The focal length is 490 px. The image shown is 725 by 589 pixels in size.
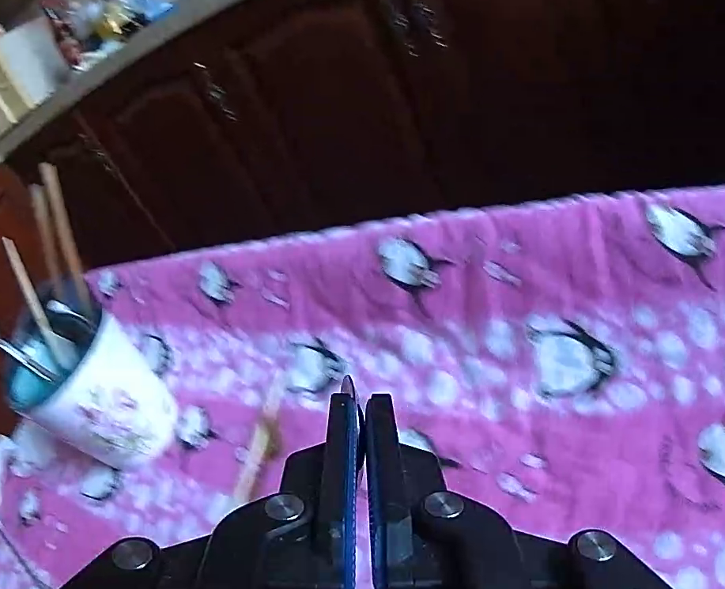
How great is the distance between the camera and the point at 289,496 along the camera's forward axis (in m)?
0.081

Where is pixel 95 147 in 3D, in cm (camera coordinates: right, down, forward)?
(-65.4, -36.0, 103.0)

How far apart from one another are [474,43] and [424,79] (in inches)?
4.58

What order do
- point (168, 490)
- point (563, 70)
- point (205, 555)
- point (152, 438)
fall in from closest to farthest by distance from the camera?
1. point (205, 555)
2. point (168, 490)
3. point (152, 438)
4. point (563, 70)

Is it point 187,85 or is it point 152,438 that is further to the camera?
point 187,85

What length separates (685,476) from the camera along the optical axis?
0.199 m

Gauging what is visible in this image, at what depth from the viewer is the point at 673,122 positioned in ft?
2.452

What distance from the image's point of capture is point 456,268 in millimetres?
325

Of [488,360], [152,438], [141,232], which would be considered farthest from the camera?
[141,232]

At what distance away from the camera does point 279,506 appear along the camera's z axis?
7.9 cm

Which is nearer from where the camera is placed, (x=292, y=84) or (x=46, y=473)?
(x=46, y=473)

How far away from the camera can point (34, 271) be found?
1.183m

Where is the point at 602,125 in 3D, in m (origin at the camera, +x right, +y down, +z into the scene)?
(0.451, -0.314, 0.797)

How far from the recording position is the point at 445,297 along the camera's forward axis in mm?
328

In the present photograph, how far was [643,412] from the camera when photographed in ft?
0.772

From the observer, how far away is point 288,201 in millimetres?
1075

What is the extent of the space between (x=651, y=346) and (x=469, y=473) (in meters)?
0.130

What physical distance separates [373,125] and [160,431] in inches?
28.11

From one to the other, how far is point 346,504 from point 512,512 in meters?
0.189

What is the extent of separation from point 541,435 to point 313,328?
195mm

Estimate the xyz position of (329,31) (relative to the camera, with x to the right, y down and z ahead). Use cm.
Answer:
(-5.6, -46.5, 77.3)

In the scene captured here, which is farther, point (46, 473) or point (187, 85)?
point (187, 85)

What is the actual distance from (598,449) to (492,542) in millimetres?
204
